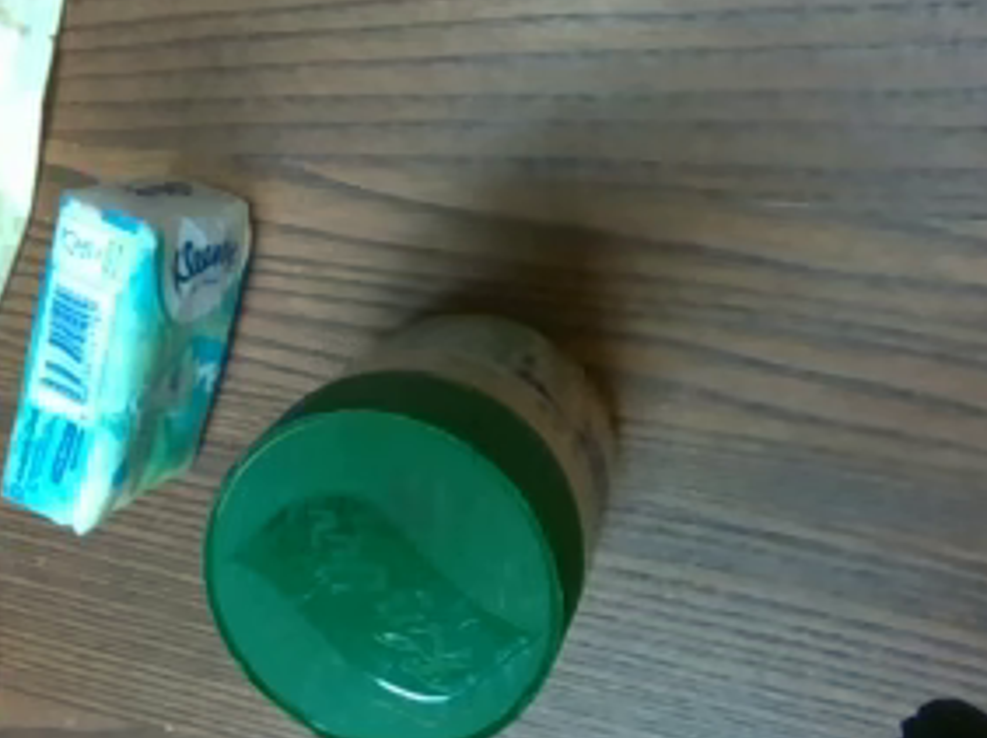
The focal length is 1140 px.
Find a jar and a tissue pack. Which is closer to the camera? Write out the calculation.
Jar: at (397, 571), depth ≈ 19.4 cm
Tissue pack: at (117, 344), depth ≈ 23.9 cm
Depths: 19.4 < 23.9
Closer: jar
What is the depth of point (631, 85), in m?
0.244
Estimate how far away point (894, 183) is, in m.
0.232
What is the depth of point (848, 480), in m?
0.247
